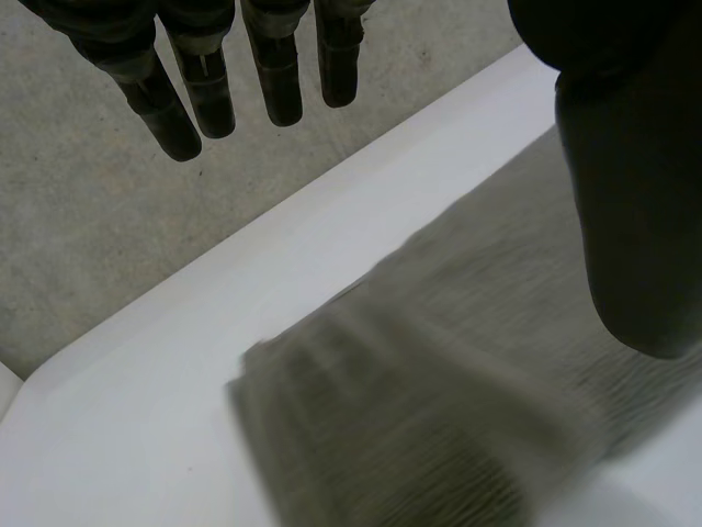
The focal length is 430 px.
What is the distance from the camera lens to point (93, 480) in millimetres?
320

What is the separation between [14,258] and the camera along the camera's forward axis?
1.807 feet

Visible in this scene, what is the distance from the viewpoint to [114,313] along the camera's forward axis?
61.3cm

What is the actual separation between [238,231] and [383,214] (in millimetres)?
301

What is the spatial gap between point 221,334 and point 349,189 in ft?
0.843

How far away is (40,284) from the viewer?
1.865 feet

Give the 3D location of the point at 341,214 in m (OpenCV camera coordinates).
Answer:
(-0.012, -0.061, 0.498)

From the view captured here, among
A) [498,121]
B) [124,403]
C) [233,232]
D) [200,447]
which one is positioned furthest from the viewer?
[233,232]

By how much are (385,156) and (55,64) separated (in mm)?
429

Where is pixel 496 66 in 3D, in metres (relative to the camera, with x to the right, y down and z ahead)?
(0.251, -0.350, 0.745)

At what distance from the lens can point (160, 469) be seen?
0.291m

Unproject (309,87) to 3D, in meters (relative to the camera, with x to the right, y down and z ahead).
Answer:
(-0.065, -0.276, 0.658)

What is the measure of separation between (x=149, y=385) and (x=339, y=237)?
0.749 feet

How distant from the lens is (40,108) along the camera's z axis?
52.7 cm

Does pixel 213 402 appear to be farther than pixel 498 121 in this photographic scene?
No

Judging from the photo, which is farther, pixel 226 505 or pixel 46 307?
pixel 46 307

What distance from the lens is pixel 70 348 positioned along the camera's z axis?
58.4 centimetres

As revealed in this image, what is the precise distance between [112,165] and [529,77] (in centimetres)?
57.5

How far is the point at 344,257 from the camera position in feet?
1.327

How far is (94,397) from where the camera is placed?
0.426 metres

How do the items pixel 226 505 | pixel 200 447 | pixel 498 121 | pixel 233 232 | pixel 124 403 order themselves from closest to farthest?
pixel 226 505 → pixel 200 447 → pixel 124 403 → pixel 498 121 → pixel 233 232

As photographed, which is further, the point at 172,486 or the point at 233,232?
the point at 233,232

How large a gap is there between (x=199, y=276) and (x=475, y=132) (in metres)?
0.391
